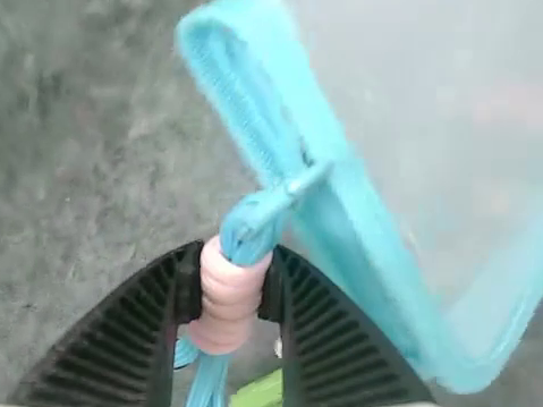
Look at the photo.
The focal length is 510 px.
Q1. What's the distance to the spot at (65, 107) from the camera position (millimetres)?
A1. 219 millimetres.

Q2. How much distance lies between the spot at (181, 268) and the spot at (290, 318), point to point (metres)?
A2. 0.030 metres.

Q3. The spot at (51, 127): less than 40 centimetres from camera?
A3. Yes.

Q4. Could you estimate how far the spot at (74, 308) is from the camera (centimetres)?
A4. 23.1 centimetres.

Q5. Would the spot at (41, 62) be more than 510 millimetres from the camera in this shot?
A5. No.

